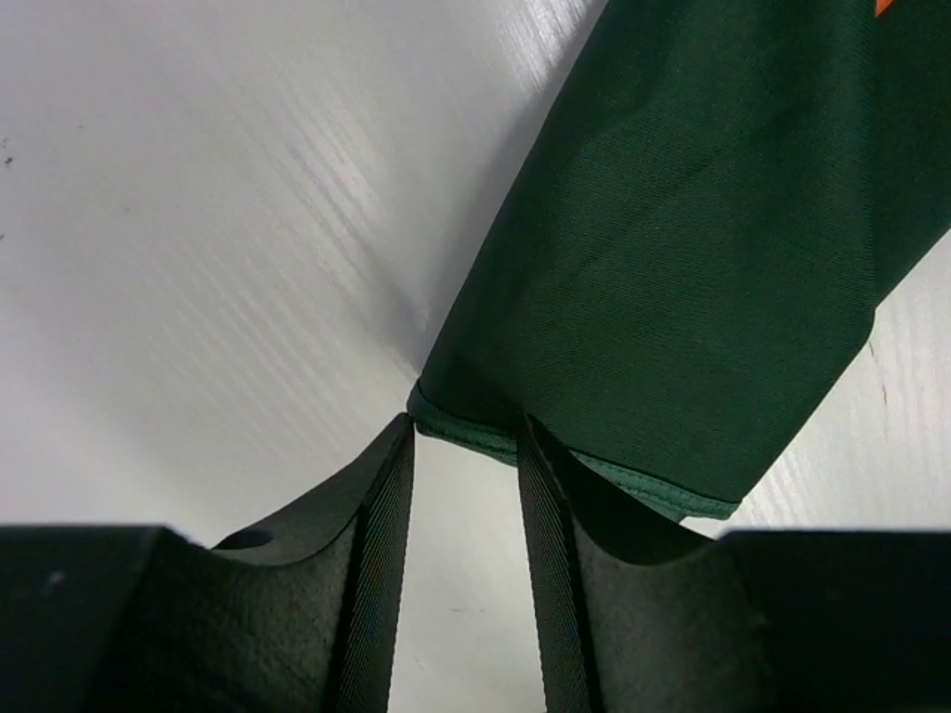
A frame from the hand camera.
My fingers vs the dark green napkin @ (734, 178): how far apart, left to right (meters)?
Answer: Right: 0.057 metres
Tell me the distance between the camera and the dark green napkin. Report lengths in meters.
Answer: Approx. 0.121 metres
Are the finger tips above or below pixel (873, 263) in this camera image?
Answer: Below
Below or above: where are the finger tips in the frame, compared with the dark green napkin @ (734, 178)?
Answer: Below
